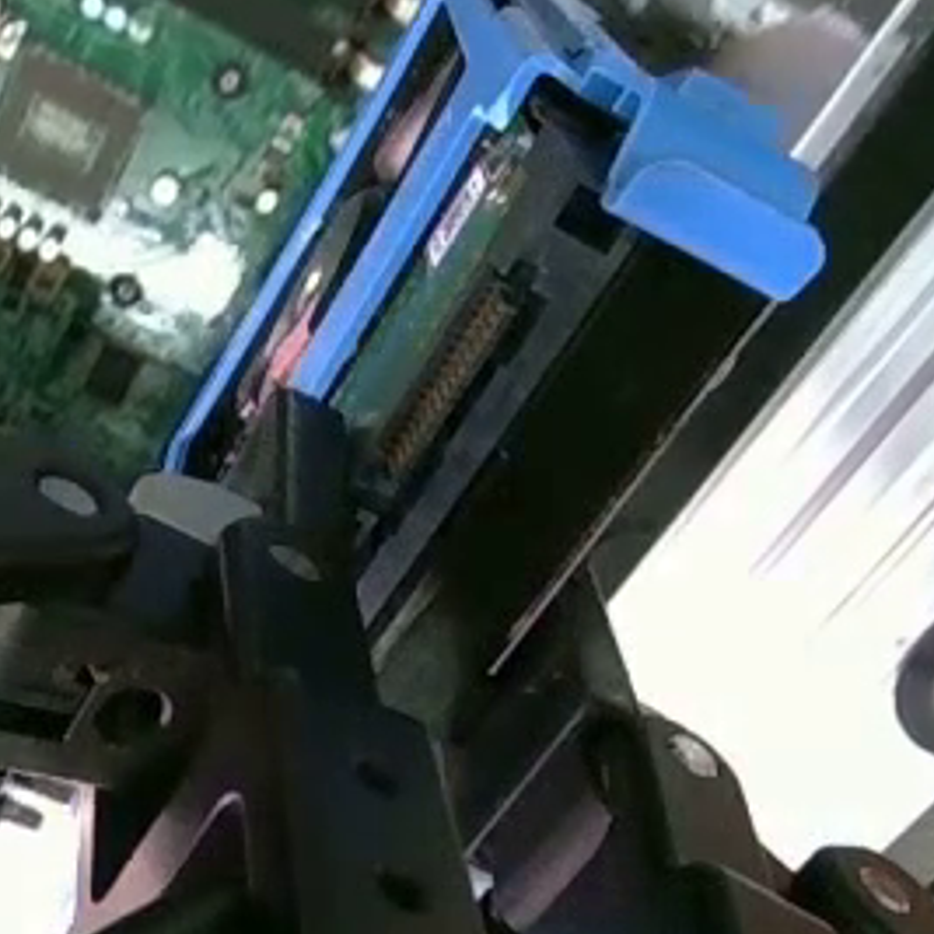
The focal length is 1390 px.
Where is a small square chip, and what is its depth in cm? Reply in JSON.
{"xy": [64, 131], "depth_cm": 42.1}
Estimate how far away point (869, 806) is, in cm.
59.1
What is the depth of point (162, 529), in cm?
12.2
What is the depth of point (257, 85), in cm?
41.2
